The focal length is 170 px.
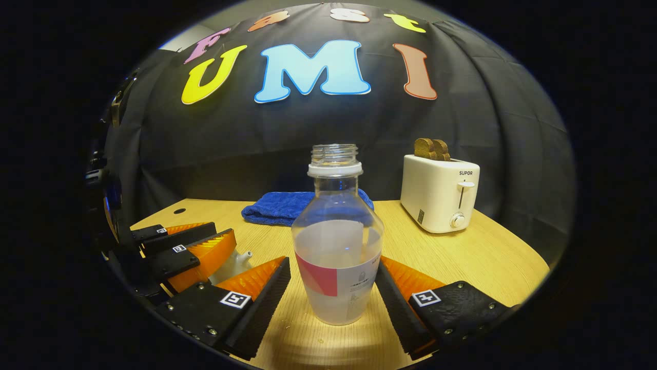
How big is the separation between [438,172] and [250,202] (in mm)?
509

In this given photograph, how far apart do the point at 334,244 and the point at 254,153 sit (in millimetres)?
434

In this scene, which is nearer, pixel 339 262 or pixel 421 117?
pixel 339 262

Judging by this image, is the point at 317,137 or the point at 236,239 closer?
the point at 236,239

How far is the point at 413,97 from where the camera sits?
382 millimetres

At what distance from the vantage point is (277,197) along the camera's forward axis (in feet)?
1.41

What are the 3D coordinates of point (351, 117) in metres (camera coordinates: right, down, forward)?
(0.061, -0.220, 0.399)

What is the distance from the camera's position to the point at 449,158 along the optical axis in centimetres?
26.8

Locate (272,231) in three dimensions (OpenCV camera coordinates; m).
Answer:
(-0.114, 0.095, 0.302)

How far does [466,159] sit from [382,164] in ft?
1.12

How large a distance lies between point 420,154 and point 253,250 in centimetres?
40.3

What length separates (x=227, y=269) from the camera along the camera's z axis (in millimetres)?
121

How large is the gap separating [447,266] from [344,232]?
0.21 metres

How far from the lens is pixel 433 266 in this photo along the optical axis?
17.3 centimetres

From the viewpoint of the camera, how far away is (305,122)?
399 mm

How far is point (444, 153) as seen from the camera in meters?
0.27

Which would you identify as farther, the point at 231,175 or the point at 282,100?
the point at 231,175

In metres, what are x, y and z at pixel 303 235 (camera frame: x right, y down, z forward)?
(-0.014, 0.029, 0.087)

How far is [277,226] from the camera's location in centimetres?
32.3

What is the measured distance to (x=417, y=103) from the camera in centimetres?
38.7

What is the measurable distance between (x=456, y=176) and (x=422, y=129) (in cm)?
28.4

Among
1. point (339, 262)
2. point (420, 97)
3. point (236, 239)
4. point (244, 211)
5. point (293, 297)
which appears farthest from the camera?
point (420, 97)

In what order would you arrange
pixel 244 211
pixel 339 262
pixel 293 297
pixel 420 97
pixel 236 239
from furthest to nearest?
pixel 420 97 > pixel 244 211 > pixel 236 239 > pixel 293 297 > pixel 339 262
